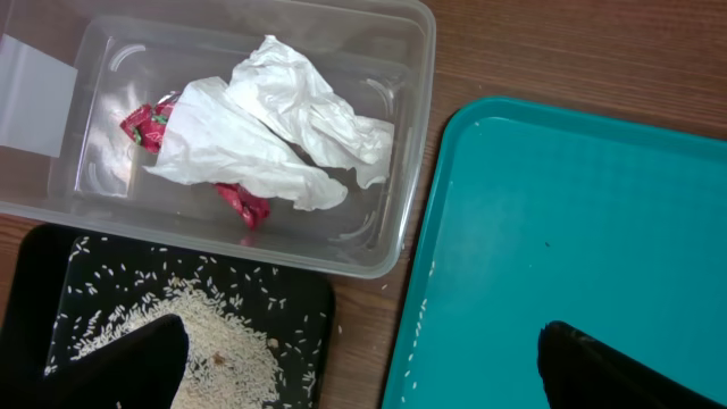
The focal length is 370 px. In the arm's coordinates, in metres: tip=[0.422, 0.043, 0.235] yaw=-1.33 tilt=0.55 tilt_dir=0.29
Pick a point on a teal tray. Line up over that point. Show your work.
Teal tray: pixel (574, 231)
Where the gripper would land: (369, 279)
Gap right in the image ≈ 0.179 m
Gap up in the image ≈ 0.033 m
Image right, in the arm's axes = (cos(yaw), sin(yaw)) = (cos(-1.33), sin(-1.33)) = (0.238, -0.971)
Image up, in the arm's axes = (-sin(yaw), cos(yaw)) = (0.971, 0.238)
Move = gap right × image right + gap up × image up = 0.179 × (0.238, -0.971) + 0.033 × (0.971, 0.238) = (0.075, -0.166) m
Goal = tip + move = (0.422, 0.043) + (0.075, -0.166) = (0.497, -0.123) m
Distance to move = √(0.075² + (-0.166)²) = 0.182 m
Already lined up (within 0.02 m)? 0.182 ≥ 0.02, so no
